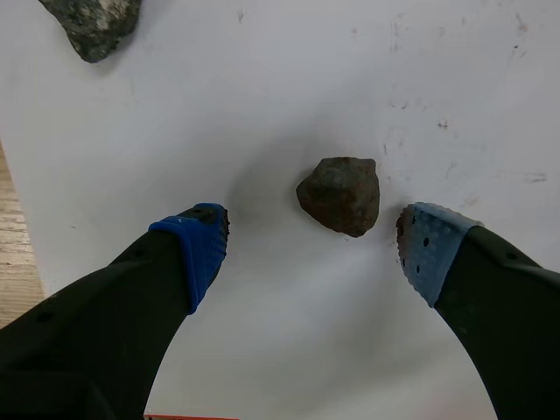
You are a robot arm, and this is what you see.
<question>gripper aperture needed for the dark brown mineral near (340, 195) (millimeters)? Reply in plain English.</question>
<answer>Around 26 mm, I'd say.</answer>
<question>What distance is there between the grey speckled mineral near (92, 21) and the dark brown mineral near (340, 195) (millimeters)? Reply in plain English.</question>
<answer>My estimate is 77 mm.</answer>
